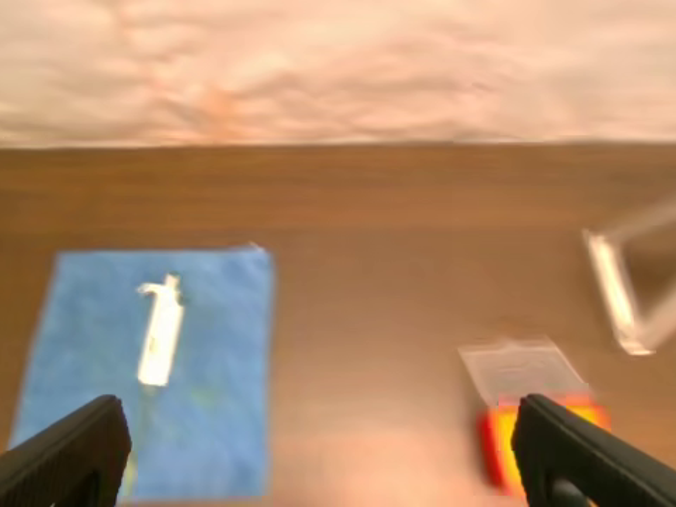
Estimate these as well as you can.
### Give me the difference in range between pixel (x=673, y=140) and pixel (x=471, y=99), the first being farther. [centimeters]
10.8 centimetres.

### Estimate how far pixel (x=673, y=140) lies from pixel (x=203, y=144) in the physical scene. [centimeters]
74.6 centimetres.

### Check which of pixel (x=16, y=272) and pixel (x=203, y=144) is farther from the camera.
Pixel (x=203, y=144).

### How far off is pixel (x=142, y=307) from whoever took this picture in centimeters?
57.4 centimetres.

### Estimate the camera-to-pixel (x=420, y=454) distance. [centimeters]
53.5 centimetres.

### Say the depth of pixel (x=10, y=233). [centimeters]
60.3 centimetres.

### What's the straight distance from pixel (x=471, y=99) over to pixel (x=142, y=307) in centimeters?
52.9 centimetres.

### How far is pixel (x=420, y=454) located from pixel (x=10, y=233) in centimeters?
61.4 centimetres.

